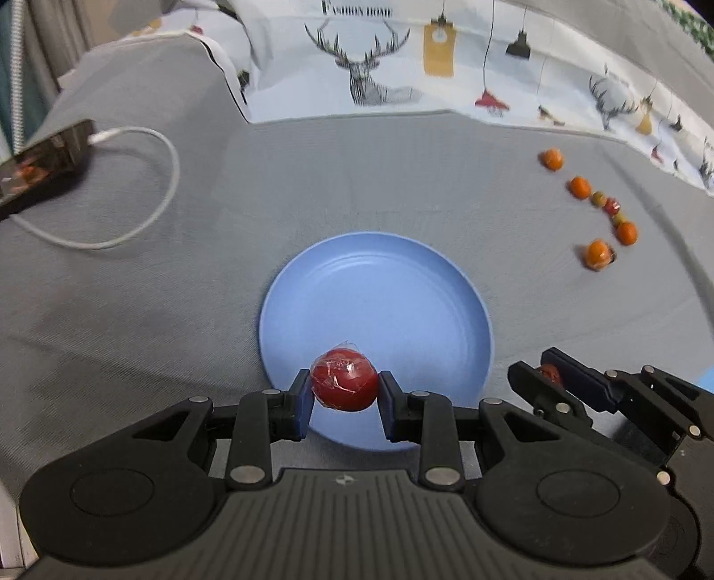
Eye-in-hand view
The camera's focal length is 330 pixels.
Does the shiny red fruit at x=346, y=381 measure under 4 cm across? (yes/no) Yes
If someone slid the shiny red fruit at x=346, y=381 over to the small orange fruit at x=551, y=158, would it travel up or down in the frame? Up
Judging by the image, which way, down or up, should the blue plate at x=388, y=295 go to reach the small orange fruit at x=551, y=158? Up
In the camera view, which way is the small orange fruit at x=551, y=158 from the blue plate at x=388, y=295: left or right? Right
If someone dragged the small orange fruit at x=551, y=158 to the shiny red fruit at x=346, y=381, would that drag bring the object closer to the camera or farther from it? Closer
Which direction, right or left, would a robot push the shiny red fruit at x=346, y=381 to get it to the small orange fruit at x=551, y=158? Right
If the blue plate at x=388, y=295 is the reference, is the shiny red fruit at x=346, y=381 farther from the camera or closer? Closer
